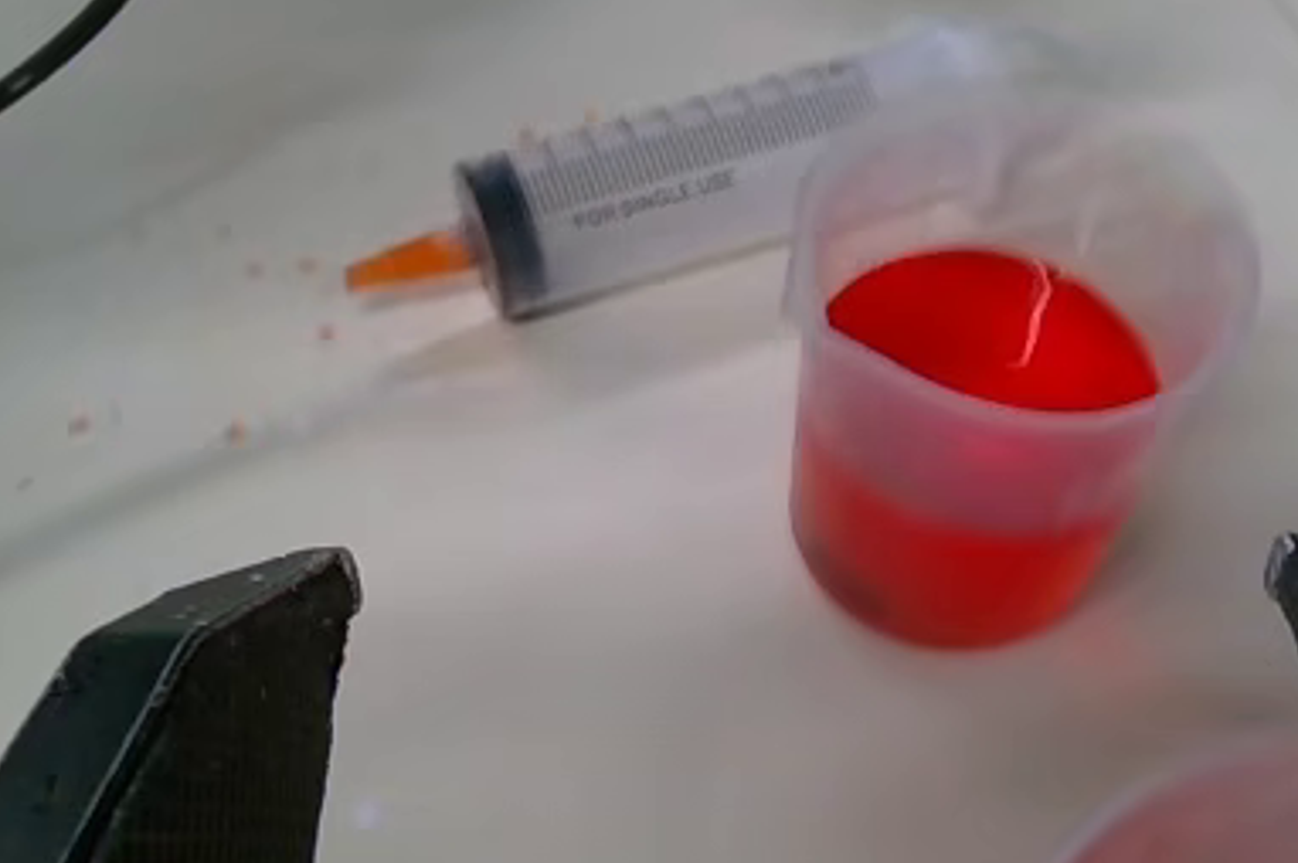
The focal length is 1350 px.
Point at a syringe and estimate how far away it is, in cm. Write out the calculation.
Pixel: (609, 205)
Opposite edges: (685, 102), (730, 252)
Apparent size = √((730 − 685)² + (252 − 102)²) = 157 px
Actual size ≈ 3.6 cm
Distance from the camera = focal length × actual size ÷ apparent size = 1350 × 3.6 ÷ 157 = 31.0 cm
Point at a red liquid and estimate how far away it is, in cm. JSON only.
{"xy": [1004, 331], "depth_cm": 26.1}
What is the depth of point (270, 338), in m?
0.315
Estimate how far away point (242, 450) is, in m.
0.298
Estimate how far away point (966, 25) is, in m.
0.383
